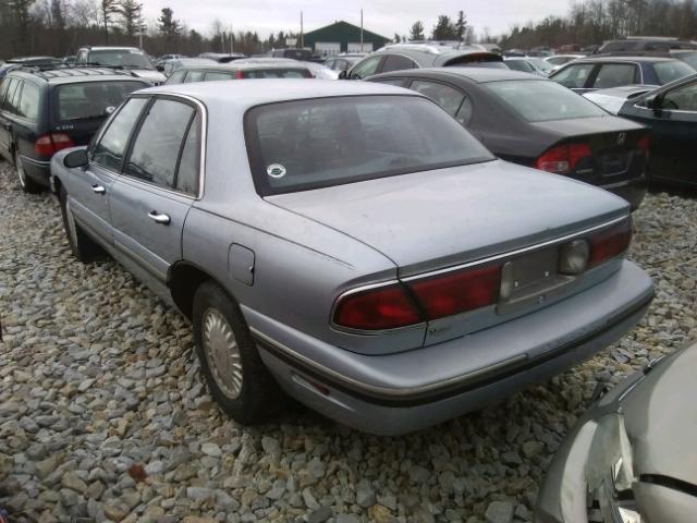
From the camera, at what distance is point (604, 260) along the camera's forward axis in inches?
101

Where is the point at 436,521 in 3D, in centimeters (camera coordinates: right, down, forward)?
(33, 98, 227)

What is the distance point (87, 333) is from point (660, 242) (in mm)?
4615

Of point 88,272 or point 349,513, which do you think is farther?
point 88,272

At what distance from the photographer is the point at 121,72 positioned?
320 inches

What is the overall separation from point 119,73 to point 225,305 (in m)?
6.48

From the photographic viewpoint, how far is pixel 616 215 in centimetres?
256

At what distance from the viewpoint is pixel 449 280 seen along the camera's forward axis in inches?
79.0

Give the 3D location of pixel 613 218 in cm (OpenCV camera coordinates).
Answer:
(112, -18, 254)

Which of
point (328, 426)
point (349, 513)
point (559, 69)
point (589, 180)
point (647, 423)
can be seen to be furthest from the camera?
point (559, 69)

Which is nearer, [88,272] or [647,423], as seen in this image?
[647,423]

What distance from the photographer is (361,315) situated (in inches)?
77.0

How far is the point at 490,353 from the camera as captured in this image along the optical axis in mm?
2064

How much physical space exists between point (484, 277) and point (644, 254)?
136 inches

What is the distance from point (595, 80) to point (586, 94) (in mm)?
1069

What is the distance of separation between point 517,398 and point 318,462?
1047 millimetres

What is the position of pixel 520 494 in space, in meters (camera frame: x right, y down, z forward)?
(0.68, 0.92, 2.38)

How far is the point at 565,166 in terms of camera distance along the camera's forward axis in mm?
4516

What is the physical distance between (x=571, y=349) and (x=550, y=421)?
0.68 metres

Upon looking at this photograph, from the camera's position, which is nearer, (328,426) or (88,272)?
(328,426)

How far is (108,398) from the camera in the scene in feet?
10.3

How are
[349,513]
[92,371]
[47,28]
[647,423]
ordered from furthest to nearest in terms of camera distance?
[47,28] → [92,371] → [349,513] → [647,423]

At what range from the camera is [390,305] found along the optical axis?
6.39 feet
